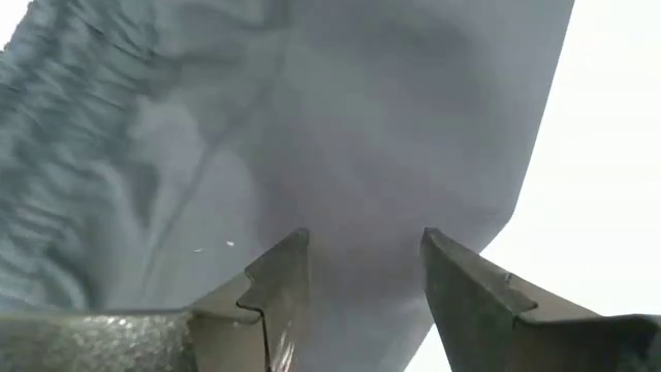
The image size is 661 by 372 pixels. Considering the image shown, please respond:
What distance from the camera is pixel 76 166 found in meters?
0.166

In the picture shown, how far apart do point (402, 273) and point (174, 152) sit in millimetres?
124

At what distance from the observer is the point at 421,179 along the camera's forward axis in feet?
0.502

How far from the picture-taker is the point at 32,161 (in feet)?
0.536

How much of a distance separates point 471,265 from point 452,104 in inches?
3.82

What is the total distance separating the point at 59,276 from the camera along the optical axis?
163 mm

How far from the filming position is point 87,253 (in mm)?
164

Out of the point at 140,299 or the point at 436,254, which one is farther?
the point at 140,299

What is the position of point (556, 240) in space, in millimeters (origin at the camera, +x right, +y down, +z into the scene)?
(109, 26, 162)

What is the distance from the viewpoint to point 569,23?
0.527 ft

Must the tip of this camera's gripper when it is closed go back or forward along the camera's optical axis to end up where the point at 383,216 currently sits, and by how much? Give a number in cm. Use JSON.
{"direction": "forward", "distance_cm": 4.4}

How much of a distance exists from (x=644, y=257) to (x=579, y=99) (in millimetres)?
83

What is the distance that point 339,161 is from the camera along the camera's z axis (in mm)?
153

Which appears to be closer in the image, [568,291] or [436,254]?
[436,254]

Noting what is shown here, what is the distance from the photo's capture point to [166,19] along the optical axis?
0.166m

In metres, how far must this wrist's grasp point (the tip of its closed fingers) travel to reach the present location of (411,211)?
0.052

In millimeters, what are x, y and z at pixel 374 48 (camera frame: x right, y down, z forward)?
(20, -65, 156)

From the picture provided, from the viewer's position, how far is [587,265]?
0.530 ft

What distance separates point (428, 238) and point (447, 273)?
1.5 cm

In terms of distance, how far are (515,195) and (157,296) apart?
18.1cm

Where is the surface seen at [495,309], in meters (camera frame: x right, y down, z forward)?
(0.031, 0.023, 0.064)

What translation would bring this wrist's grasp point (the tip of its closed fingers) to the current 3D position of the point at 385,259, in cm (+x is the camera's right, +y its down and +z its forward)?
(1.4, 1.5, 4.5)

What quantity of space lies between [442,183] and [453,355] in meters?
0.087

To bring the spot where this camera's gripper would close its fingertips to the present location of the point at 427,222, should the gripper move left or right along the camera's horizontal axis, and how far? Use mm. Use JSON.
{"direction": "right", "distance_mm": 33}
